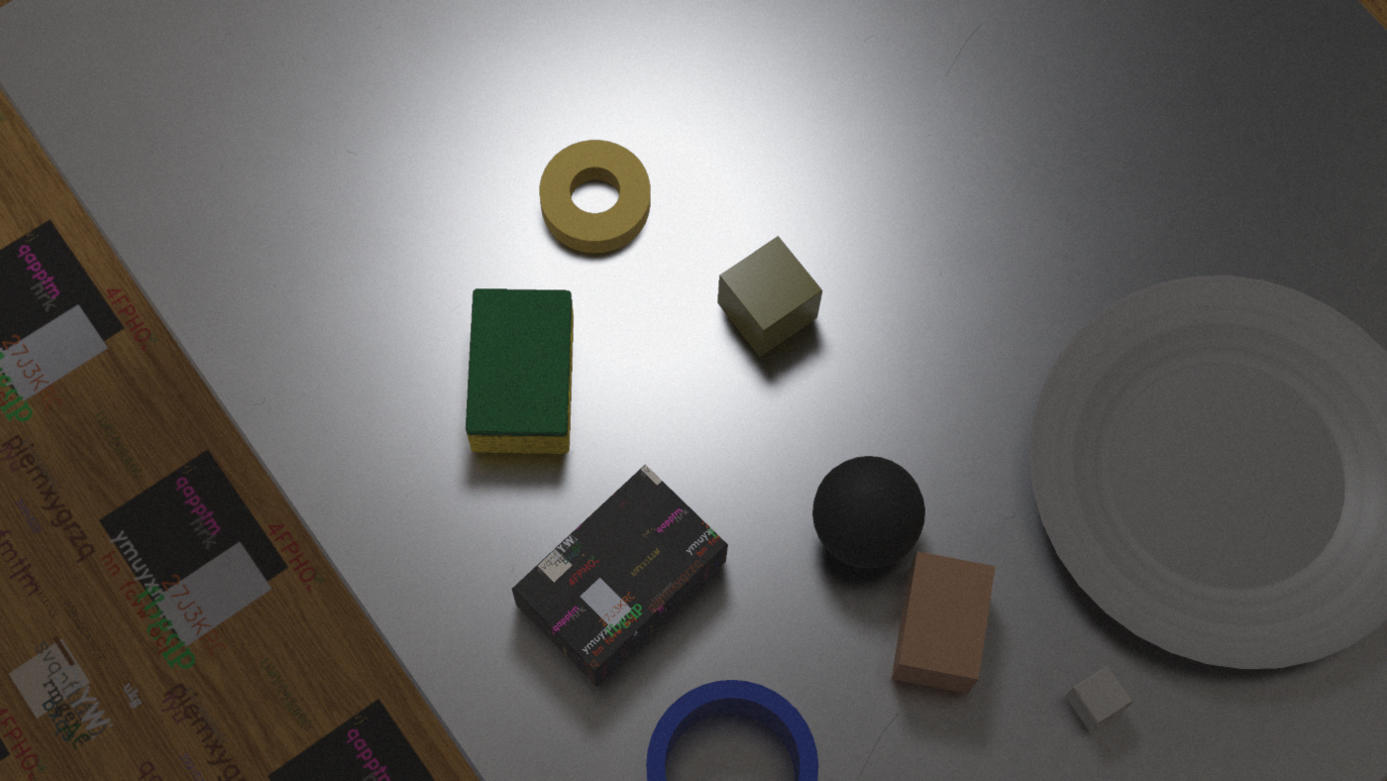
From the camera's point of view, is the ball near 869,511 more than 4.9 feet away? Return a boolean.
Answer:
false
From the camera's point of view, is the box near 620,574 more than 2.4 feet away? Return a boolean.
Answer:
true
From the camera's point of view, is the point at 441,196 more than 7.6 feet away? Return a boolean.
Answer:
false
From the camera's point of view, is the cube near 769,295 more than 6 feet away? Return a boolean.
Answer:
false
